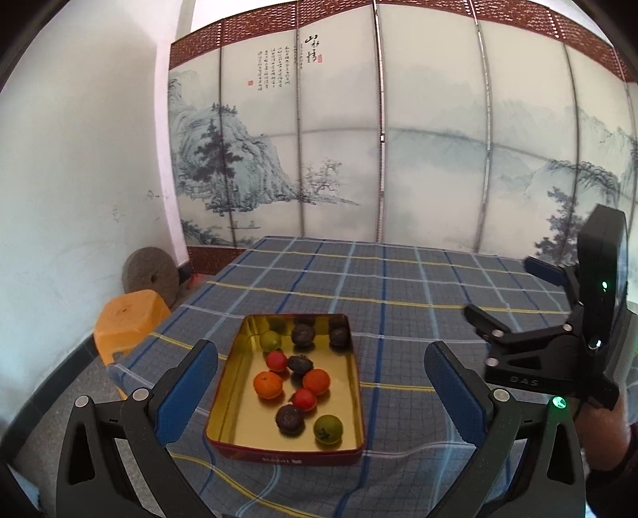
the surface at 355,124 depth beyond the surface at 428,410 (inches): 27.8
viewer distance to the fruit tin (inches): 10.7
